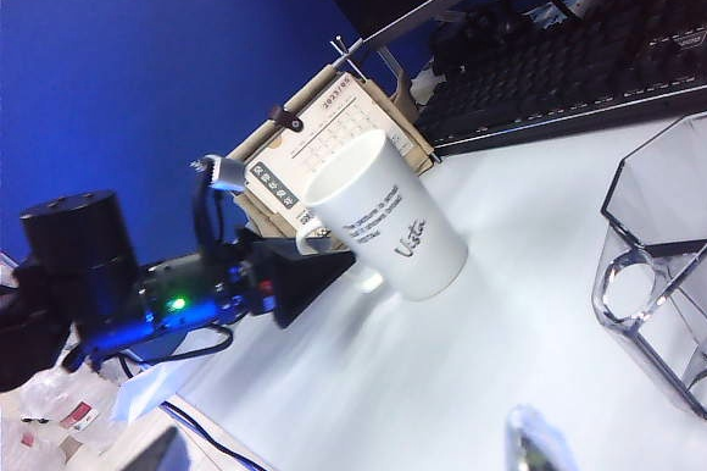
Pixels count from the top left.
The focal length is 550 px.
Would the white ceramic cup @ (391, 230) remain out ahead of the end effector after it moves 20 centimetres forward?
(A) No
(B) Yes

(B)

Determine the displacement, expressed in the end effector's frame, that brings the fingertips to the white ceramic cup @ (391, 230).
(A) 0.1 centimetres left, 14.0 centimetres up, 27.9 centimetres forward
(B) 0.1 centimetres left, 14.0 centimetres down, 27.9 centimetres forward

(B)

